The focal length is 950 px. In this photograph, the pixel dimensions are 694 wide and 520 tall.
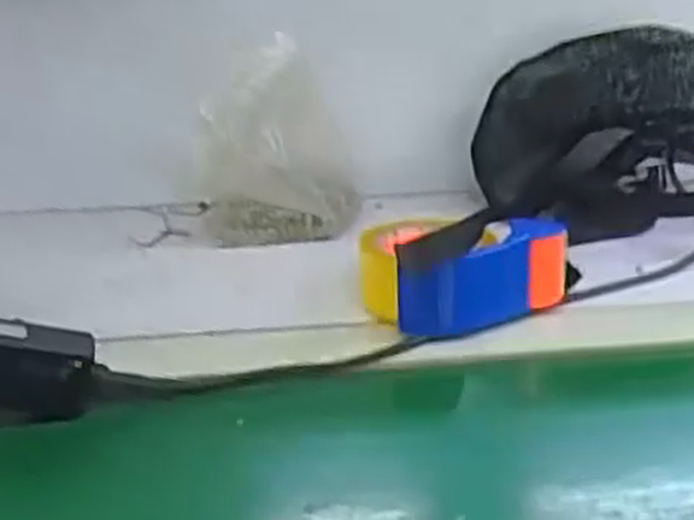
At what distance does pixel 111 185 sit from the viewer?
2.788 ft

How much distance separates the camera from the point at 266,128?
2.594 feet

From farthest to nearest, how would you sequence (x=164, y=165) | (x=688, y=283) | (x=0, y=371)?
(x=164, y=165), (x=688, y=283), (x=0, y=371)

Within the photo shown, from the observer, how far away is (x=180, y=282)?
722 millimetres

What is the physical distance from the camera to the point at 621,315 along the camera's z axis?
31.42 inches

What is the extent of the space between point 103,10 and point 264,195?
215 mm

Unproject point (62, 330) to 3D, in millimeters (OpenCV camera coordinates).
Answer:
(-184, 46, 610)

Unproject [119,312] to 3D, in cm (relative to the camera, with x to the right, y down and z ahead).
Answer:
(-15.9, 3.7, 66.0)

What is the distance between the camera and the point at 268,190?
2.657 ft

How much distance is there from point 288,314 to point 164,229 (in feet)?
0.636

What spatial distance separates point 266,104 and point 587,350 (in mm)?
340

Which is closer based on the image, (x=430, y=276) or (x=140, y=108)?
(x=430, y=276)

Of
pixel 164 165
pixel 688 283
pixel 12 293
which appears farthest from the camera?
pixel 164 165

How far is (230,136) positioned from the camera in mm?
768

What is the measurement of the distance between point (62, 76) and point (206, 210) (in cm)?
19.2

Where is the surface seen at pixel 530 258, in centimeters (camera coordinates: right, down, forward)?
(13.8, -0.1, 71.2)

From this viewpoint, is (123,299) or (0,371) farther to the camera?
(123,299)

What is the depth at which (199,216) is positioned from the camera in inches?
35.53

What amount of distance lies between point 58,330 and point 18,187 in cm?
18.8

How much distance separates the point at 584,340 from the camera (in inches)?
31.22

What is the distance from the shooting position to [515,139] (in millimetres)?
916

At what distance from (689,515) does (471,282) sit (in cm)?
22.9

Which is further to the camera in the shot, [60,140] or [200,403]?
[60,140]
